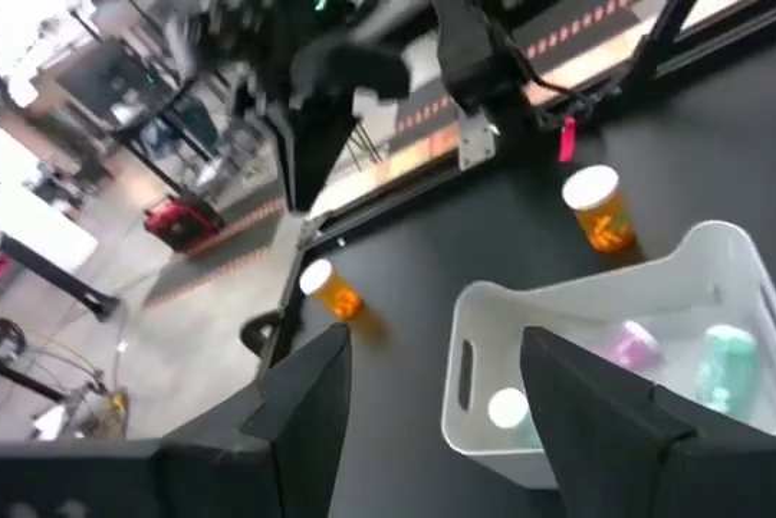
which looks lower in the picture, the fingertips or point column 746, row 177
the fingertips
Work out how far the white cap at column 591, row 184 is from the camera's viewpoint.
38.8cm
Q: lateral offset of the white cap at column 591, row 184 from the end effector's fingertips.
15.2cm right
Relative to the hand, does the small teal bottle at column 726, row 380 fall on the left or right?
right
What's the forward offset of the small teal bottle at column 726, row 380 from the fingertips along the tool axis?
14.5cm
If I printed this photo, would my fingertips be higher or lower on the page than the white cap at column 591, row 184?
lower
